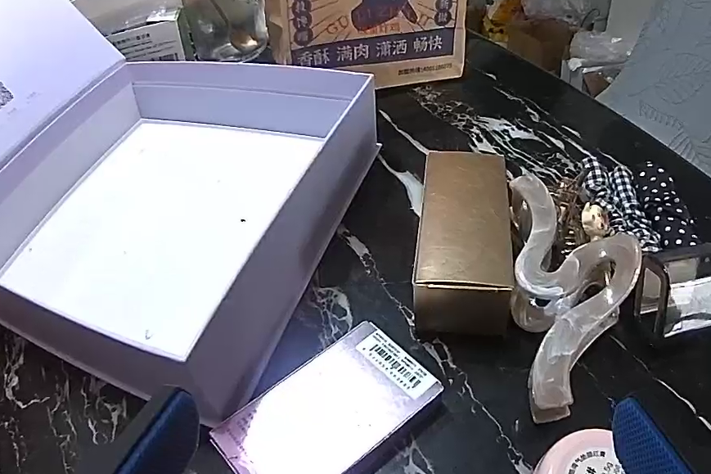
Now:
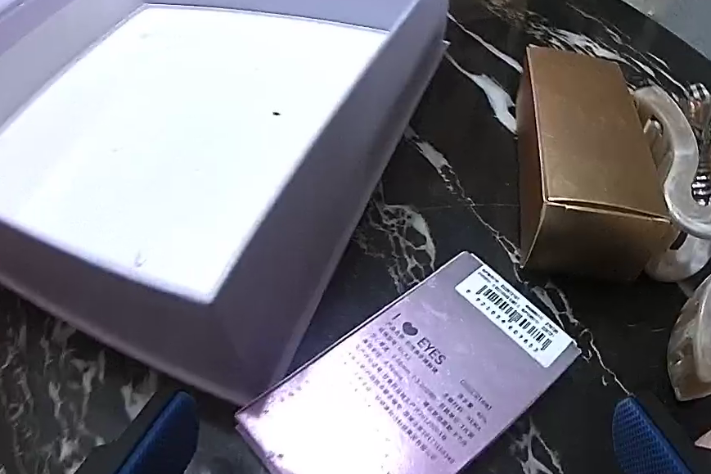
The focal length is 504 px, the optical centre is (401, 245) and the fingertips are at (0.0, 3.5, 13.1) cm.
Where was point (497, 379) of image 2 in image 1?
[378, 409]
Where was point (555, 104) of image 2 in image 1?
[437, 203]
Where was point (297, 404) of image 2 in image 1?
[247, 426]
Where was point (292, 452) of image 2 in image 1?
[244, 457]
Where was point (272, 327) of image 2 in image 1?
[232, 376]
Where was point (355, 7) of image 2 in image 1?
[300, 121]
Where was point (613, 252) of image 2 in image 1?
[479, 314]
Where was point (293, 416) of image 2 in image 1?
[245, 433]
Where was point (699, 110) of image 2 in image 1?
[567, 188]
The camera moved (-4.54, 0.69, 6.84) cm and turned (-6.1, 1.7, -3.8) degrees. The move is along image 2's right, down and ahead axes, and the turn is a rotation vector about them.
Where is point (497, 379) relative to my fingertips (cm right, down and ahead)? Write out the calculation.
Match in image 1: (378, 409)
Lens distortion: small
With the camera's turn undone = (378, 409) rotated by (6.1, -1.7, 3.8) degrees = (355, 349)
Parallax in x = 355 - 497 = -142 px
Pixels from centre = 355 - 401 = -46 px
Depth = (focal length * move right - pixels from centre * move ahead) / parallax = (504 * (-4.54) - (-46) * 6.84) / (-142) = (-2288.16 - (-314.64)) / (-142) = -1973.52 / (-142) = 13.9 cm
Right of the camera = (x - centre x) * depth / focal length = (497 - 401) * 13.9 / 504 = 2.6 cm
Down from the camera = (y - centre y) * depth / focal length = (379 - 245) * 13.9 / 504 = 3.7 cm
Offset = (right, down, depth) - fingertips = (2.6, 3.7, 13.9) - (0.0, 3.5, 13.1) = (2.6, 0.2, 0.8) cm
Between the fingers? maybe
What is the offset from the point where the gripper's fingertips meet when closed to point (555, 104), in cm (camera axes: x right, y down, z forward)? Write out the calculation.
Match in image 1: (437, 203)
Lens distortion: too large to triangulate
Estimated depth ≈ 17.9 cm
Right of the camera ≈ 5.9 cm
Down from the camera ≈ -5.3 cm
Offset = (right, down, depth) - fingertips = (5.9, -5.3, 17.9) - (0.0, 3.5, 13.1) = (5.9, -8.8, 4.8) cm
Between the fingers? no
